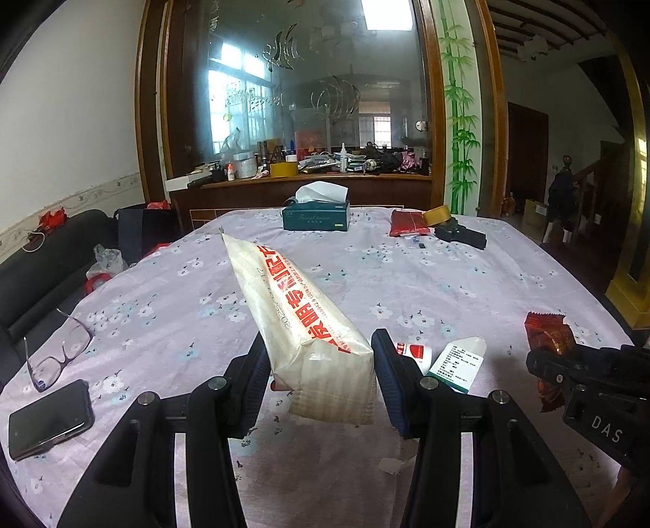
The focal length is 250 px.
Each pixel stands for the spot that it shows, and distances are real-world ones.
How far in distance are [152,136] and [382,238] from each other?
4.706ft

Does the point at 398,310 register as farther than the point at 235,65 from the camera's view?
No

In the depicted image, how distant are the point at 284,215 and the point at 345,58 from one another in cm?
81.0

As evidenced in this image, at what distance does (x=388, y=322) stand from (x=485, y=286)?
0.574ft

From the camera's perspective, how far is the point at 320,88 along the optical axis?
85.6cm

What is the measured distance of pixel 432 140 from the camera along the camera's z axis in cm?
74.8

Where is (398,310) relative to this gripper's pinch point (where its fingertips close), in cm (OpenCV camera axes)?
(8.9, 1.2, 15.5)

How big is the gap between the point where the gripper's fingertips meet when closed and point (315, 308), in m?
0.021

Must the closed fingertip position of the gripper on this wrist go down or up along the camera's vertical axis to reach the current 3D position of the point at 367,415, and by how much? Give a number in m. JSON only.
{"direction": "down", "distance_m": 0.030}

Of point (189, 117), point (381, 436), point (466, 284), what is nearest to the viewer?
point (381, 436)

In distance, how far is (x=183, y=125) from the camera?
102.2cm

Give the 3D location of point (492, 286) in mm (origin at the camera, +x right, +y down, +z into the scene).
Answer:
(251, 25, 310)

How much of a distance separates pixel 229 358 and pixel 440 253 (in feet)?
1.263

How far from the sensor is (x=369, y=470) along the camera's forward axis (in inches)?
4.94

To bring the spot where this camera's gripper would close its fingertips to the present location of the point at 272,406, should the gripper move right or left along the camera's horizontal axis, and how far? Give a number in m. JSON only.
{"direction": "left", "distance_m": 0.041}

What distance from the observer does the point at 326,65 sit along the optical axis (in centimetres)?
79.6

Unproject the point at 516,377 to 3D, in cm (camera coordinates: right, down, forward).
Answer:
(18.3, 10.2, 16.9)

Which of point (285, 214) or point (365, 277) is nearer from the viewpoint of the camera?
point (365, 277)

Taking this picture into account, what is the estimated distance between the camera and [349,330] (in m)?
0.112

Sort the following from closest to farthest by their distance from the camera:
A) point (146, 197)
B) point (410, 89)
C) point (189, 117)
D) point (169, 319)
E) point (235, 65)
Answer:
point (169, 319)
point (410, 89)
point (235, 65)
point (189, 117)
point (146, 197)

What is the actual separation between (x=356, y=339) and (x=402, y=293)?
0.739ft

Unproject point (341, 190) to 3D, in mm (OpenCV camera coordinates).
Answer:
(40, -176, 531)

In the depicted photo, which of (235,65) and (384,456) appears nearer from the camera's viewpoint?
(384,456)

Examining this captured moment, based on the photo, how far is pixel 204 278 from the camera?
0.379 meters

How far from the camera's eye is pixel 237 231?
1.922 ft

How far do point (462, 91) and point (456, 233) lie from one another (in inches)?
29.90

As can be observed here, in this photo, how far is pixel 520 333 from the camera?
0.712 ft
